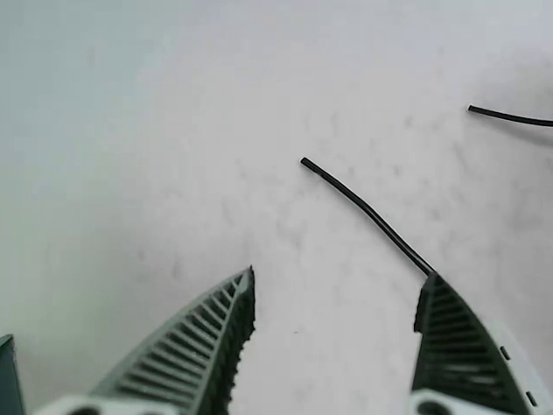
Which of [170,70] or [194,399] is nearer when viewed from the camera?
[194,399]

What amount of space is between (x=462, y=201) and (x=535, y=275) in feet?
0.18

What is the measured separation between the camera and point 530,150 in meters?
0.23

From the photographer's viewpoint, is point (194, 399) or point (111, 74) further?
point (111, 74)

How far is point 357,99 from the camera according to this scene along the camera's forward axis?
26.9 cm

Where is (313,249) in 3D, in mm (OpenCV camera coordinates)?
(23, 26, 245)

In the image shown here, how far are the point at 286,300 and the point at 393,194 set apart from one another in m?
0.09

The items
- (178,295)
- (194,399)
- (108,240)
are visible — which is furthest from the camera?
(108,240)

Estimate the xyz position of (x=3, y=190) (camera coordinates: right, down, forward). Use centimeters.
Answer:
(-21.7, -1.4, 31.6)

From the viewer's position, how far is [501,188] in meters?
0.23

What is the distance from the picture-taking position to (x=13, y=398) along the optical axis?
0.26 m

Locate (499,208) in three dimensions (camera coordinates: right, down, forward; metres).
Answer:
(0.128, 0.001, 0.228)

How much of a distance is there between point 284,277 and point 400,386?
0.283ft

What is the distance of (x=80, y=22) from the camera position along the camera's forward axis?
0.36 meters

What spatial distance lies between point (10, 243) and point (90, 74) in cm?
14.9

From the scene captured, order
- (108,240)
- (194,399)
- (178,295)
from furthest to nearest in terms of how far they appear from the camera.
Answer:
(108,240) → (178,295) → (194,399)

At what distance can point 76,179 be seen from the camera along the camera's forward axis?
30.3 cm

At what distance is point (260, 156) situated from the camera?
0.27 m

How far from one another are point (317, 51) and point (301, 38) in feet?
0.06

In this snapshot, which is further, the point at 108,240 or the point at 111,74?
the point at 111,74

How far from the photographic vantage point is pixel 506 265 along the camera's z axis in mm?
218

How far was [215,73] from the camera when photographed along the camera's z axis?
30.4 cm

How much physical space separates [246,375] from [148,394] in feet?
0.54
